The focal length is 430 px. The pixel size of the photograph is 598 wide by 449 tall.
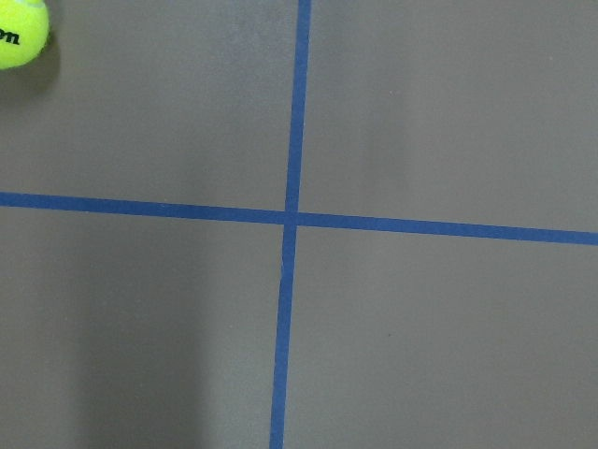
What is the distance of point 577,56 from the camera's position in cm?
35.0

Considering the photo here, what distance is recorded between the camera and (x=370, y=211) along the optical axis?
332 millimetres

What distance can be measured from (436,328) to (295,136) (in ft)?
0.606

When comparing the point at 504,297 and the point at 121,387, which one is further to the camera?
the point at 504,297

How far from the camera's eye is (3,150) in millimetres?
310

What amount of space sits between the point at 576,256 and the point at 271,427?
0.276 metres

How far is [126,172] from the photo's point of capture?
31.7cm

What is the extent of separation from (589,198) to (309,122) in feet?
0.771

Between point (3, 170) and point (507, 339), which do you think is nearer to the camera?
point (3, 170)

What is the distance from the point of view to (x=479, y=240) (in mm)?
340

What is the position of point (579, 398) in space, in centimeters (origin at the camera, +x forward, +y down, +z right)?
(34.5, 14.2, 22.6)

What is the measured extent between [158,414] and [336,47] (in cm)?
30.7

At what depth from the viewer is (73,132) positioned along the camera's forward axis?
314 mm

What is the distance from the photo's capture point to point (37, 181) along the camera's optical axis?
12.27 inches

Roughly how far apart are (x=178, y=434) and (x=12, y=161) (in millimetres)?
233

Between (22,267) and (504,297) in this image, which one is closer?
(22,267)

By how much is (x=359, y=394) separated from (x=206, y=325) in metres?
0.128

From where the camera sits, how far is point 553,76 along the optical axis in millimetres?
348

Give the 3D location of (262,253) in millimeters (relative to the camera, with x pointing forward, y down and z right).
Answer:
(325, 23, -28)

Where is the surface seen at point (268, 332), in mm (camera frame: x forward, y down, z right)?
(324, 82, -23)

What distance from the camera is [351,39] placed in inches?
13.15
